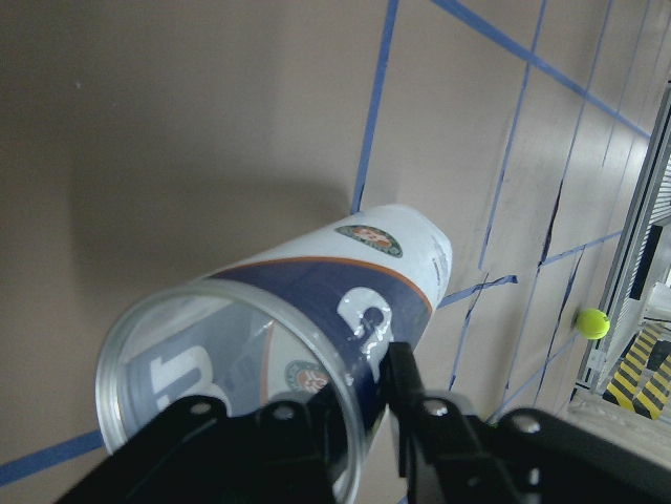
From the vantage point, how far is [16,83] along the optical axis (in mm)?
156

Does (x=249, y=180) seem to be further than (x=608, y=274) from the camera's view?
No

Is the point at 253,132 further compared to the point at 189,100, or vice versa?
the point at 253,132

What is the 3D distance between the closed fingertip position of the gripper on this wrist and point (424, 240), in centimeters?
9.3

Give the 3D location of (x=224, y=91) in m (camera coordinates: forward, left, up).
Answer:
(0.217, 0.053, 0.070)

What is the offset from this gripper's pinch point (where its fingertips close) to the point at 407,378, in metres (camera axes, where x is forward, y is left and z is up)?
(-0.030, -0.005, 0.005)

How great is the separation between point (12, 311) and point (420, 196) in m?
0.28

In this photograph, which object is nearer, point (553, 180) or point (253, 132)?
point (253, 132)

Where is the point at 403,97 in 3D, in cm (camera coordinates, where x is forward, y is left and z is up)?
(32.4, -3.9, 10.1)

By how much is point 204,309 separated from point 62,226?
60 millimetres

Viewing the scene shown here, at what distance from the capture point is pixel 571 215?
76.9cm

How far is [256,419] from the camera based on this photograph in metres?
0.11

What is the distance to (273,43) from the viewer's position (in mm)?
230

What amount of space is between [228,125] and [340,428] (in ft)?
0.53

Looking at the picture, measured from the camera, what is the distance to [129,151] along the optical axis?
19.1 cm

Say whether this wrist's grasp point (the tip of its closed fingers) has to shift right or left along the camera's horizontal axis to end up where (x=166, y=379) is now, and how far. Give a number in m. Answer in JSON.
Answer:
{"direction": "left", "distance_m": 0.075}

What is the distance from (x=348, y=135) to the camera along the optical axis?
29.2 cm

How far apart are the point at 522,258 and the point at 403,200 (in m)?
0.33

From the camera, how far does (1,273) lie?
16.8 centimetres

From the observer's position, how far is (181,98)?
7.95 inches

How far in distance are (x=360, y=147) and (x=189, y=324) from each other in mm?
163

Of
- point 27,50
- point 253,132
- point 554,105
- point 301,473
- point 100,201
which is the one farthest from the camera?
point 554,105

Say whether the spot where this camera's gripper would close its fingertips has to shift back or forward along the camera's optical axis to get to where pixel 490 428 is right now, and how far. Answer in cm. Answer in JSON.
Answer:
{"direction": "back", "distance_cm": 4.9}

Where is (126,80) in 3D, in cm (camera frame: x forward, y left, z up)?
(18.2, 8.1, 6.3)

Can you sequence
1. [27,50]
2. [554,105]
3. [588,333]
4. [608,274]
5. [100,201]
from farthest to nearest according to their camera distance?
[608,274], [588,333], [554,105], [100,201], [27,50]

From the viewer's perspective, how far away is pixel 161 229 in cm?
21.2
